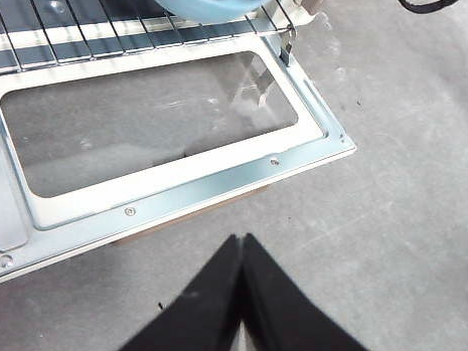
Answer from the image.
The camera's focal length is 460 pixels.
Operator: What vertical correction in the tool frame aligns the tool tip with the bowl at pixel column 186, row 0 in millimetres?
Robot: 49 up
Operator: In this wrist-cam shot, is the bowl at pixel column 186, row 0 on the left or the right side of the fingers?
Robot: left
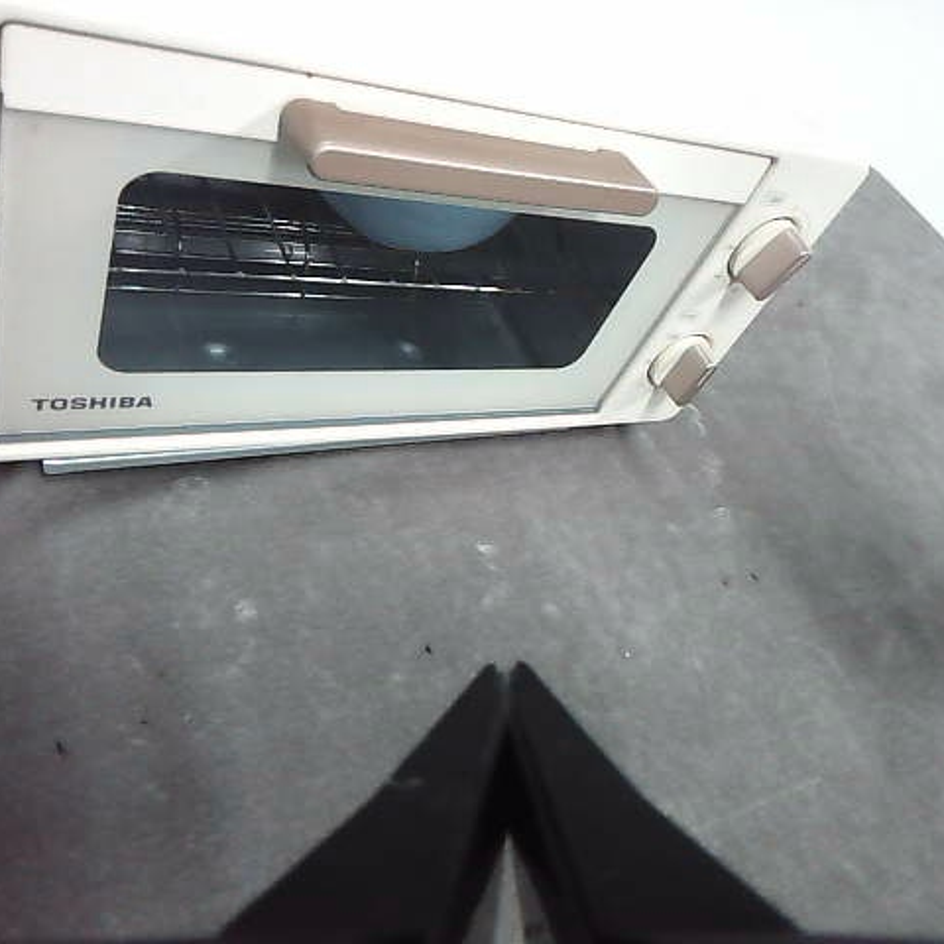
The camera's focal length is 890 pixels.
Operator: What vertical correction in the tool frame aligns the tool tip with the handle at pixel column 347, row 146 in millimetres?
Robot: 69 up
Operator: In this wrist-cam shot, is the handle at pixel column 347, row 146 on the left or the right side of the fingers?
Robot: left
